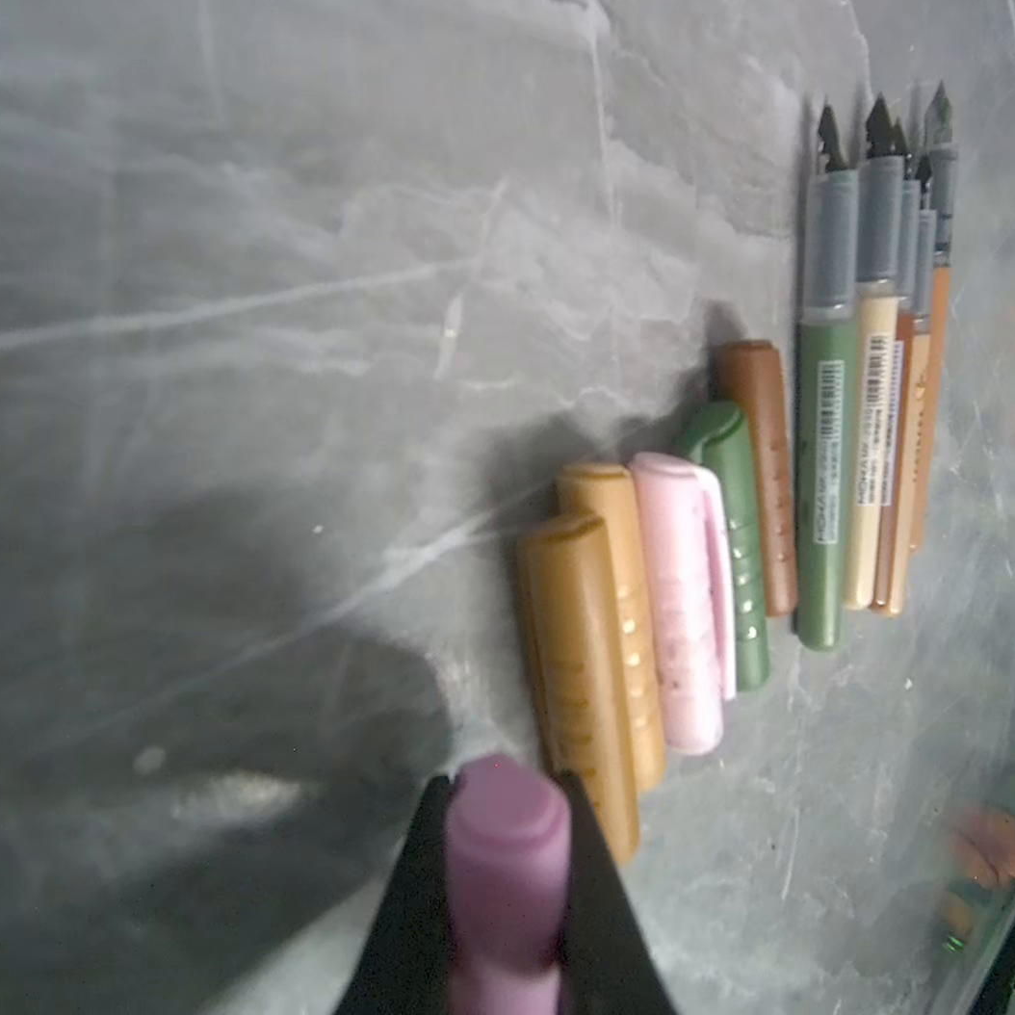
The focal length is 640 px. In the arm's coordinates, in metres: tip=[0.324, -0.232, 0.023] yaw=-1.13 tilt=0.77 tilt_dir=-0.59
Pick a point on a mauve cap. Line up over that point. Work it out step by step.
Mauve cap: pixel (506, 869)
Spot straight below the gripper: (455, 778)
Error right in the image: about -0.015 m (measured parallel to the ground, though from here the point appears right of the landing spot)
Error up in the image: about 0.011 m (measured parallel to the ground, though from here the point appears below the landing spot)
Image right, in the arm's axes = (cos(yaw), sin(yaw)) = (cos(-1.13), sin(-1.13)) = (0.427, -0.904)
Image up, in the arm's axes = (-sin(yaw), cos(yaw)) = (0.904, 0.427)
Move = error right * image right + error up * image up = -0.015 * (0.427, -0.904) + 0.011 * (0.904, 0.427) = (0.004, 0.018) m
Target = tip + move = (0.324, -0.232) + (0.004, 0.018) = (0.328, -0.214) m
Length of the move = sqrt(0.004^2 + 0.018^2) = 0.018 m
Already lined up (within 0.02 m)? 0.018 < 0.02, so yes
